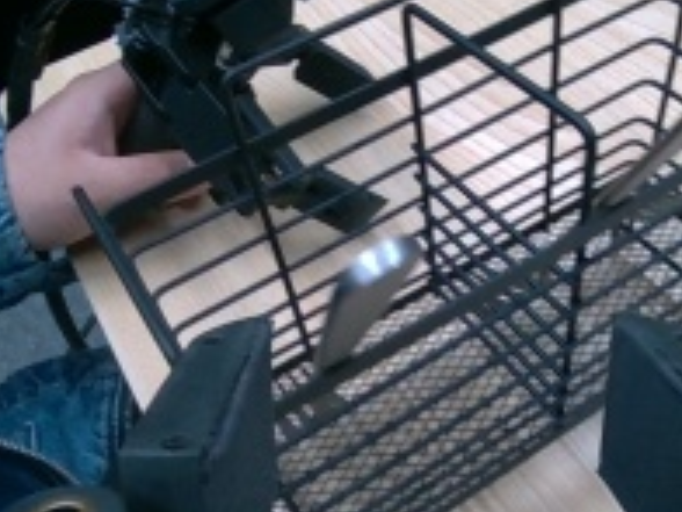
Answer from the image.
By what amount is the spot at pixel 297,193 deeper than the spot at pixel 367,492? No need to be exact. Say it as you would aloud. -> Six centimetres.
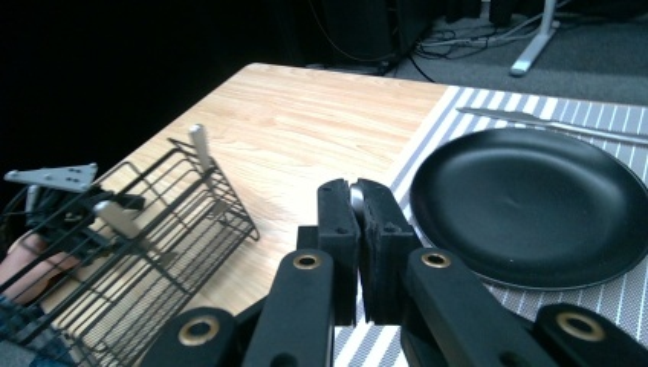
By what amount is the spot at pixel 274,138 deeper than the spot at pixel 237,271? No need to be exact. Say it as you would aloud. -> Seventeen centimetres.
